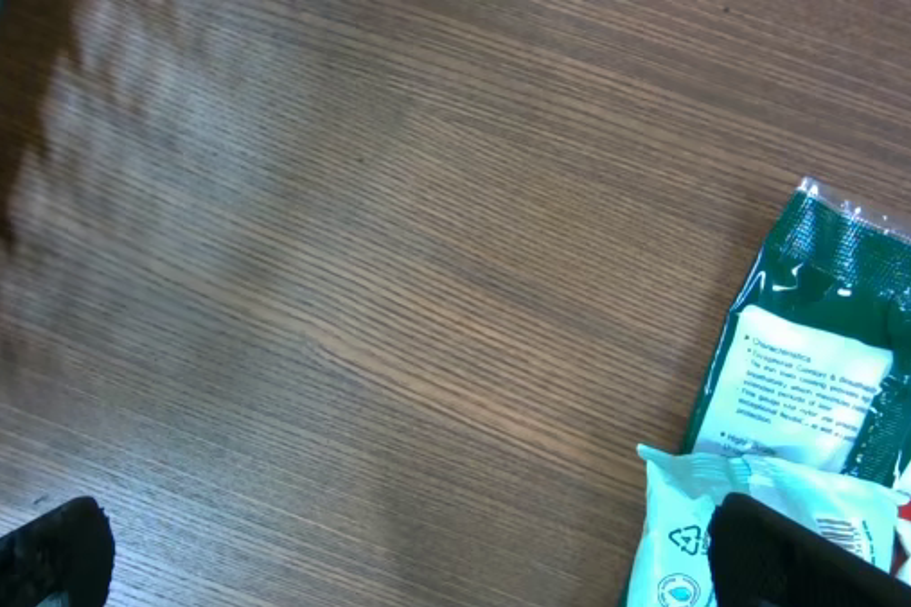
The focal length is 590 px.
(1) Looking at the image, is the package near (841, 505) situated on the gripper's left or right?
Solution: Right.
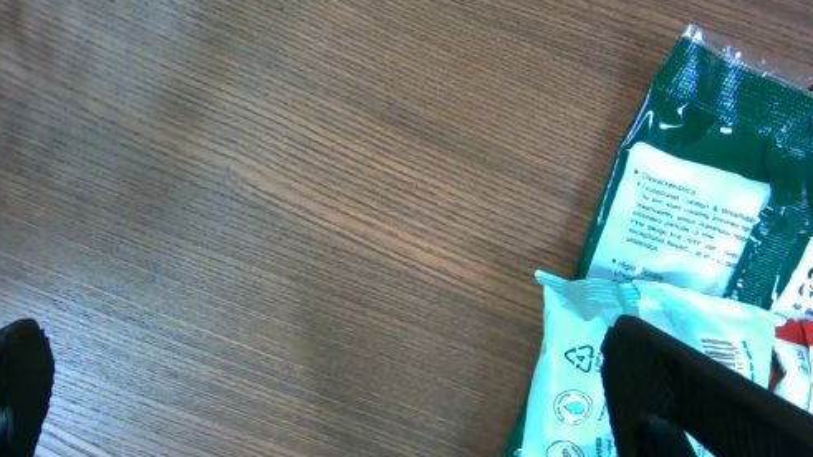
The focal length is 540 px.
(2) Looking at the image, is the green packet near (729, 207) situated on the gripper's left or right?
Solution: Right.
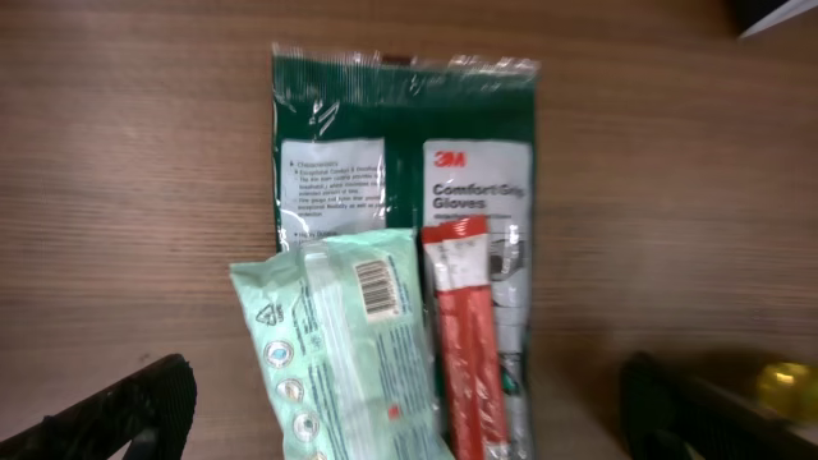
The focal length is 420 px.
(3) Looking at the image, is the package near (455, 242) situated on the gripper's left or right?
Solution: Right.
